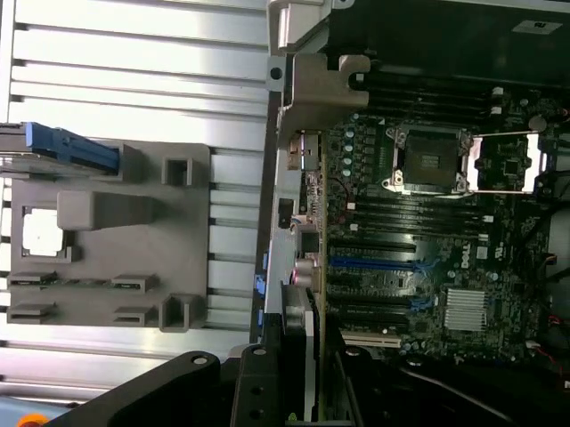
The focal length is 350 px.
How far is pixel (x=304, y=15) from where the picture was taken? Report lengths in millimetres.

It's roughly 230 mm from the lens.

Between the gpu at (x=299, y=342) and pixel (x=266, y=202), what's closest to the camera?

the gpu at (x=299, y=342)

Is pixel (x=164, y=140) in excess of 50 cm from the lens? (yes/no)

No.

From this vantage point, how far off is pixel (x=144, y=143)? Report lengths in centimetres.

About 38.9 cm.

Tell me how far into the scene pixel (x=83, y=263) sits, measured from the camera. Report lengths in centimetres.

I'd estimate 38.9 cm.

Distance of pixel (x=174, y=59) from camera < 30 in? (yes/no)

Yes.

